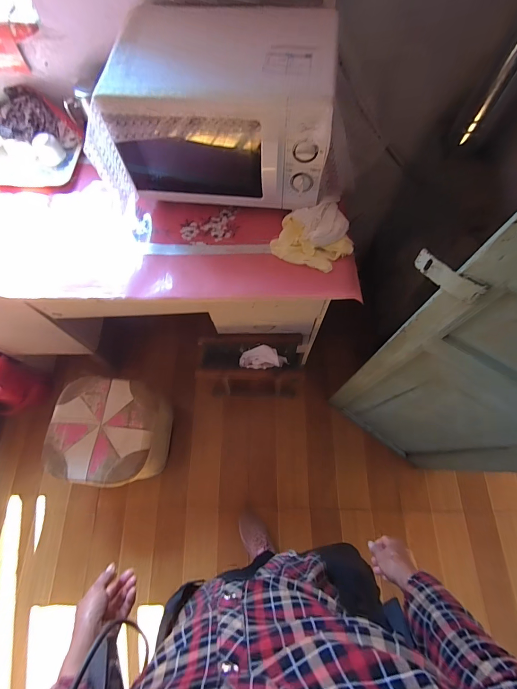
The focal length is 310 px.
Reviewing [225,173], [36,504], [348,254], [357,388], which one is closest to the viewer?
[348,254]

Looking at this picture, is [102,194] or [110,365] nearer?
[102,194]

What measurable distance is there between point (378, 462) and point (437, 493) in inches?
10.27

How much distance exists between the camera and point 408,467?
129.2cm

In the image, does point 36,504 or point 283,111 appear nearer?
point 283,111

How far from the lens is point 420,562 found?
117.0 centimetres

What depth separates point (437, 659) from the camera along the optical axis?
1.187 feet

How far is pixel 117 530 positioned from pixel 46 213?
1137mm

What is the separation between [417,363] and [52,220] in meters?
1.020

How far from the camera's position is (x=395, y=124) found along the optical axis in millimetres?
912

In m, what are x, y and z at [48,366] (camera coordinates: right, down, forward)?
(-0.914, 0.098, 1.351)

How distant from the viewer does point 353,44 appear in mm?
820

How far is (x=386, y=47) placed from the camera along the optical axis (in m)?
0.803

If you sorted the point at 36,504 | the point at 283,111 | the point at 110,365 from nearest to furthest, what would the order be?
the point at 283,111, the point at 36,504, the point at 110,365

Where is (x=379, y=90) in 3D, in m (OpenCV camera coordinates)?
(0.341, -0.718, 0.875)

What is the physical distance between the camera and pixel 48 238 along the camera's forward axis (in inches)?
35.07

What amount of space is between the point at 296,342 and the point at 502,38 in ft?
2.798

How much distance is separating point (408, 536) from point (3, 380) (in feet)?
5.378

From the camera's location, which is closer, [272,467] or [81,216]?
[81,216]

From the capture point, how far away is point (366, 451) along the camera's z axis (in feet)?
4.251

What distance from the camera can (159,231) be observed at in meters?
0.800

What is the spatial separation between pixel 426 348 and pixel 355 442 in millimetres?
828

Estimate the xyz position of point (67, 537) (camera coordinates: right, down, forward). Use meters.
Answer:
(-0.748, 0.757, 1.216)
